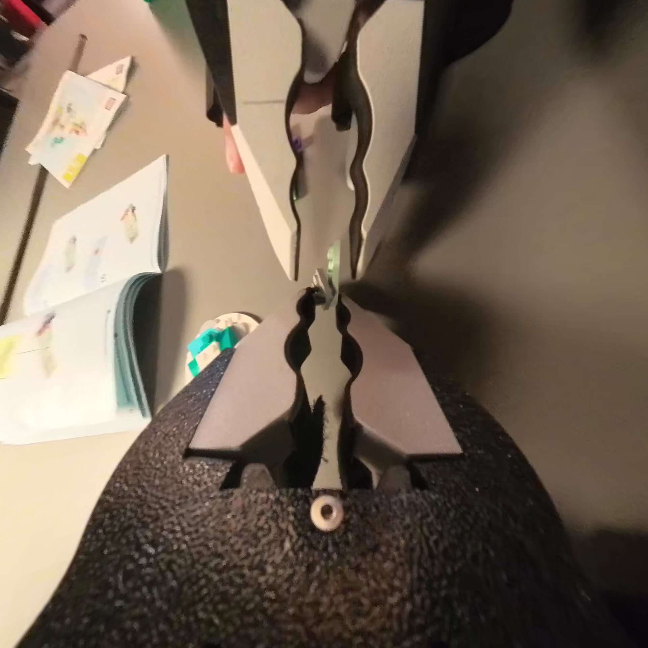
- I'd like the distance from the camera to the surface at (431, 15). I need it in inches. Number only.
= 4.0
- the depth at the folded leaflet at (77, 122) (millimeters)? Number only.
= 347
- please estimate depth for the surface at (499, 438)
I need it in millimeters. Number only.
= 67
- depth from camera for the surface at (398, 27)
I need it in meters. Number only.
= 0.100
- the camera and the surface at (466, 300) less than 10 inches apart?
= Yes.
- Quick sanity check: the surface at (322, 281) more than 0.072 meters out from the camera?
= Yes.
